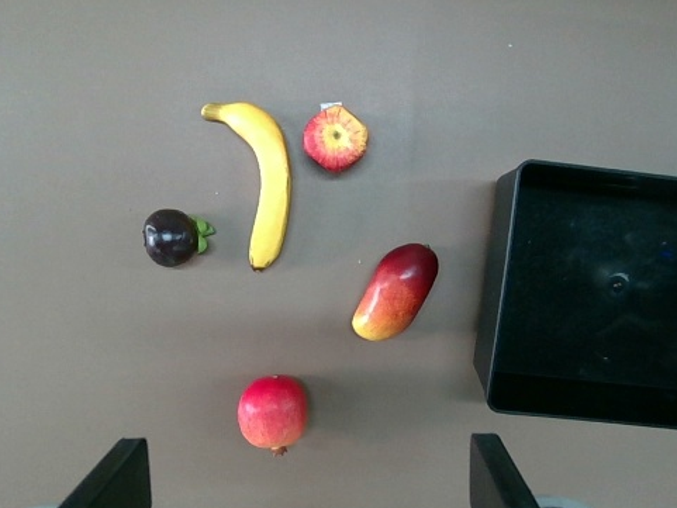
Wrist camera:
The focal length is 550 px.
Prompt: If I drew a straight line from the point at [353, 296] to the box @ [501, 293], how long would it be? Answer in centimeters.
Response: Close to 18.0 cm.

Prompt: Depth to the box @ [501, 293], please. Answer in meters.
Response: Around 0.519 m.

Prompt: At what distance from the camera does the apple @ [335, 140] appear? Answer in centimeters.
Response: Its depth is about 56.2 cm.

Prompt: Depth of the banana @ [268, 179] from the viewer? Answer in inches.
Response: That's 23.1 in.

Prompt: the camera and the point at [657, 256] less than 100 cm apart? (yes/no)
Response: yes

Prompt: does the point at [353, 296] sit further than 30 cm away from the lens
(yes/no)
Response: yes

